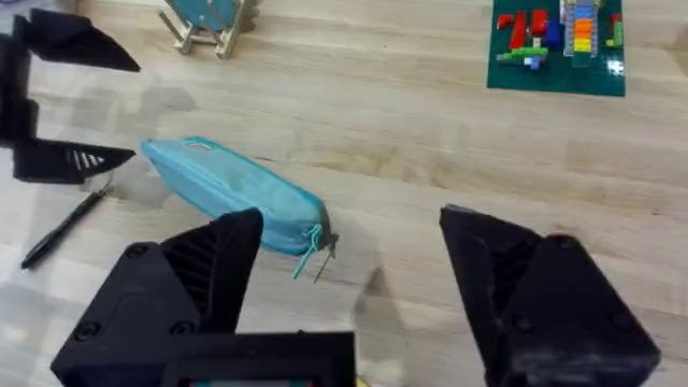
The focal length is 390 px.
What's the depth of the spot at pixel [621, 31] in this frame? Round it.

Roughly 49 centimeters.

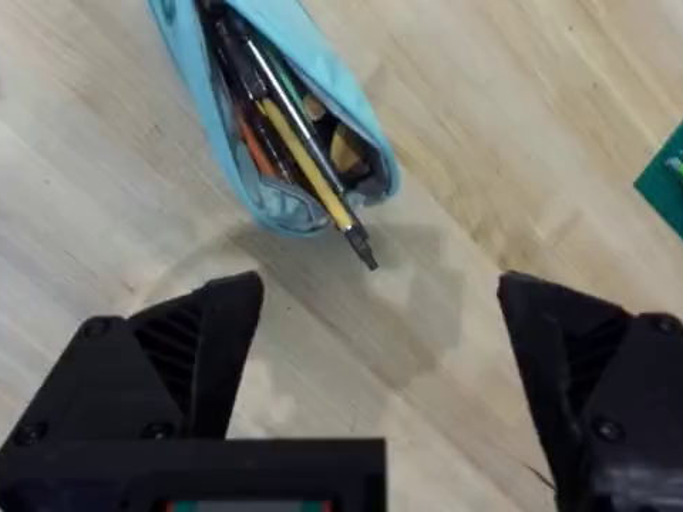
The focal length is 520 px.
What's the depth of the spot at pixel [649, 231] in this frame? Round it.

Roughly 46 centimeters.

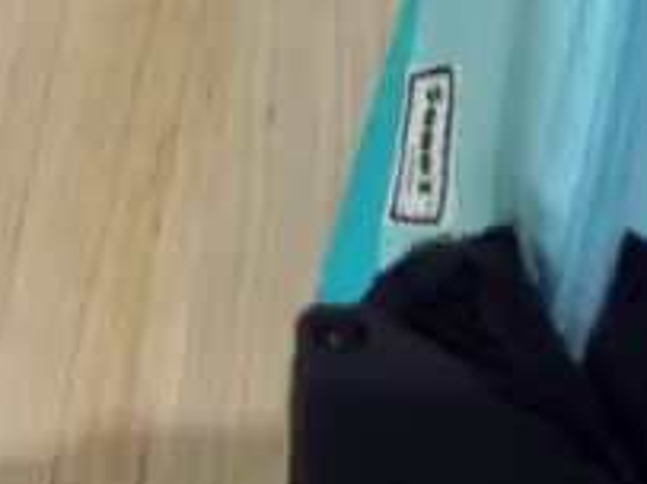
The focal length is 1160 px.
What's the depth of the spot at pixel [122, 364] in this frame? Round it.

Roughly 27 centimeters.

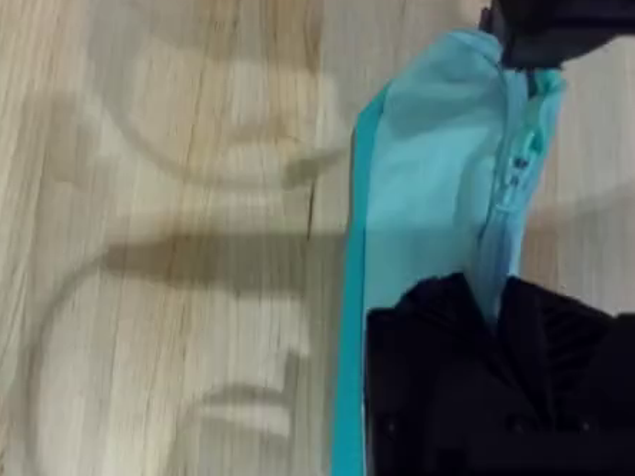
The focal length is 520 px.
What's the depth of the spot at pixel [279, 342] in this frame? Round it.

Roughly 27 centimeters.

